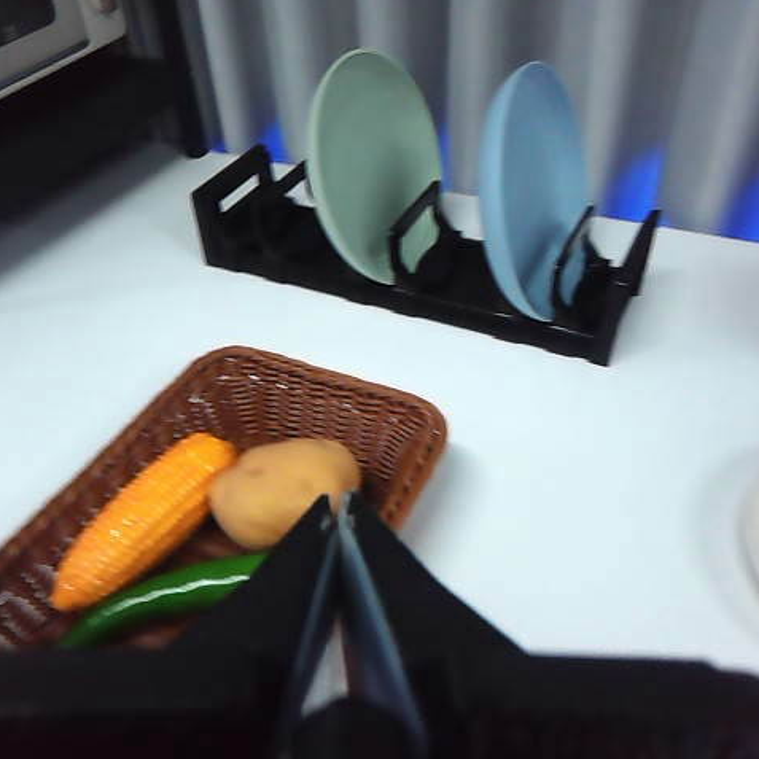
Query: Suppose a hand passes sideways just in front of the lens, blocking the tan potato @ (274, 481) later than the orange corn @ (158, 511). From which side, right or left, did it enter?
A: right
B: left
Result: B
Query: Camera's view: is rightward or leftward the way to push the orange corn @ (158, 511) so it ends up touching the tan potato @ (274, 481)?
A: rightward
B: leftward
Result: A
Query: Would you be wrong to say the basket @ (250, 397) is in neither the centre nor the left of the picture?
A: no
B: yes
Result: B
